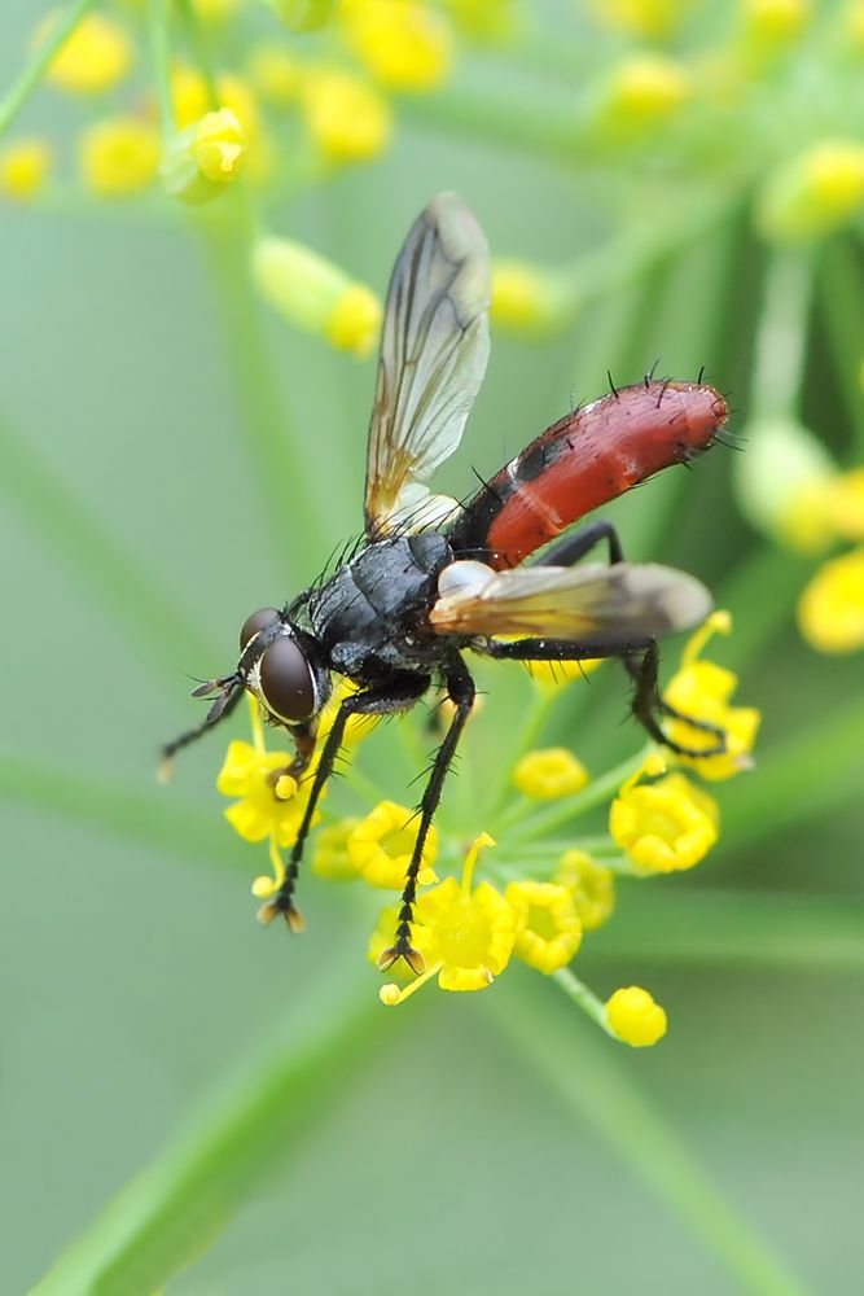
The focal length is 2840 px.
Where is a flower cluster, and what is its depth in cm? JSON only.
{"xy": [525, 866], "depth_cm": 4.5}
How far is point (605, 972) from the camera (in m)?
0.051
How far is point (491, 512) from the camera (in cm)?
4.8
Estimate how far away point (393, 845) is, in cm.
4.5
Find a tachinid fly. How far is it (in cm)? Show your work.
Pixel: (469, 550)
Endpoints: (294, 925), (482, 239)
Apparent size = √((482 − 294)² + (925 − 239)²) = 711 px
True size ≈ 1.2 cm
Distance from the camera = focal length × true size ÷ apparent size = 2840 × 1.2 ÷ 711 = 4.8 cm
